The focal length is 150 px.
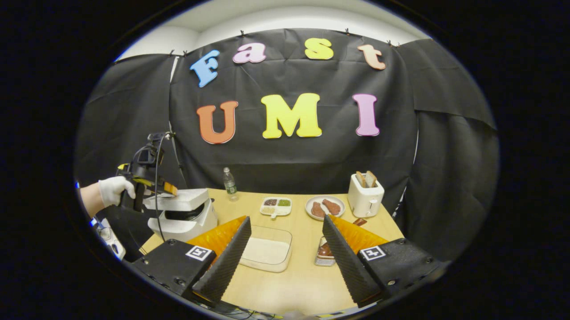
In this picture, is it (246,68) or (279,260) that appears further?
(246,68)

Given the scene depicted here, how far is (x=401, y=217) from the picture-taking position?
768 mm

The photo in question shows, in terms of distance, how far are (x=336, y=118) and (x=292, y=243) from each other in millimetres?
768

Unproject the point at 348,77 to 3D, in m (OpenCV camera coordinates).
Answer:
(0.396, -0.618, 0.697)

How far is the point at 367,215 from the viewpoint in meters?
0.525

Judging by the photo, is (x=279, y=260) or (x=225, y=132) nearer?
(x=279, y=260)

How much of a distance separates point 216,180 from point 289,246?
0.717 meters

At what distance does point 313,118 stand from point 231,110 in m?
0.505

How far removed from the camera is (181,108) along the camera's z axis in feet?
2.356

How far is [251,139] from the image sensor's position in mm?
846

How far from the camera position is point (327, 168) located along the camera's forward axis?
2.808 feet

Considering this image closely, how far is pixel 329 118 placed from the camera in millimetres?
784

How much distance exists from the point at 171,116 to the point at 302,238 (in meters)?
1.154

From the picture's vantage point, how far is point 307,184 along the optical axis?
89.6 centimetres

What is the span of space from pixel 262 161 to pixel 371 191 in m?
0.632

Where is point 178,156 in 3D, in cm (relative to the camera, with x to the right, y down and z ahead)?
(-78.2, -4.7, 81.7)

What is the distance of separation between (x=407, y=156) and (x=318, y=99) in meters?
0.771

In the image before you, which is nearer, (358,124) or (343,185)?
(358,124)

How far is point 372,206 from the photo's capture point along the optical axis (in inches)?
19.82

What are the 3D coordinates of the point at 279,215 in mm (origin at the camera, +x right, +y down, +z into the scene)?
(-35, 282, 631)

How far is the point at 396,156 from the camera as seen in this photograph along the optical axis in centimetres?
77.2
